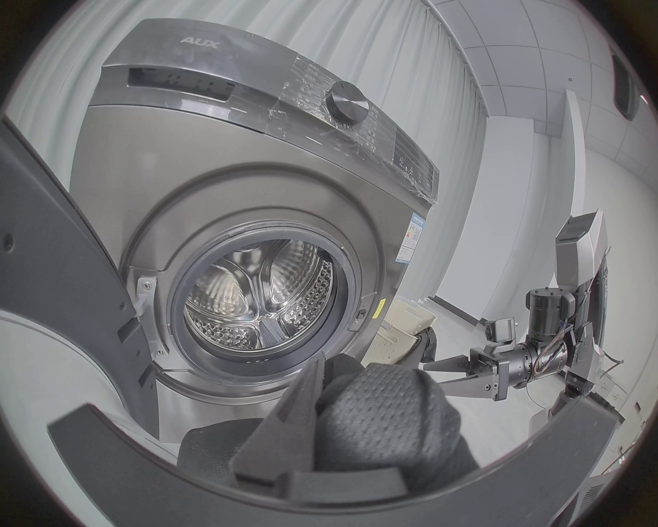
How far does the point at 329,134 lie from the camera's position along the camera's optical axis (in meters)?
0.192

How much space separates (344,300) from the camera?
36.0cm

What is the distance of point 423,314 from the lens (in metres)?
0.879

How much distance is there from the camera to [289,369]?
0.348 m

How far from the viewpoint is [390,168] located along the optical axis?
0.852 feet

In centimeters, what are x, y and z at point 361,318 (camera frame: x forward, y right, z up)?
(40.4, 7.7, -13.0)

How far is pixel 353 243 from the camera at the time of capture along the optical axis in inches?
11.98

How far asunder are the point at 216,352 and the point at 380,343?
22.97 inches

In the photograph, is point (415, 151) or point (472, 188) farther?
point (472, 188)

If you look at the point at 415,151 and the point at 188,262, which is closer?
the point at 188,262

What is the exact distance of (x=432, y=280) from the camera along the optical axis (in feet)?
6.547

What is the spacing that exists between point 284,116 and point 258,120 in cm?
3.0

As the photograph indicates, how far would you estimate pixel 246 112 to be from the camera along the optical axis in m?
0.140

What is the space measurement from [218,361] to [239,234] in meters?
0.254

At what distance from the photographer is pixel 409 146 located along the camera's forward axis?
275 millimetres

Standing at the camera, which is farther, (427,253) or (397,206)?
(427,253)

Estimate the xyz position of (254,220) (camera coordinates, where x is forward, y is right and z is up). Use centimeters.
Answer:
(20.5, -9.1, 5.2)

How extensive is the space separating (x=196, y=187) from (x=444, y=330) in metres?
2.007

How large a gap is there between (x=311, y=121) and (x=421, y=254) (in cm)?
167.7

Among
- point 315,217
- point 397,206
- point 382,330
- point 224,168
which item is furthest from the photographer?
point 382,330

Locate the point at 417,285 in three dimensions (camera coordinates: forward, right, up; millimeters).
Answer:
(1844, 987, -253)

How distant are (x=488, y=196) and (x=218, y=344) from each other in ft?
9.001

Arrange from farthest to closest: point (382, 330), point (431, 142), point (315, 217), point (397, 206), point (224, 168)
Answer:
point (431, 142) > point (382, 330) > point (397, 206) > point (315, 217) > point (224, 168)
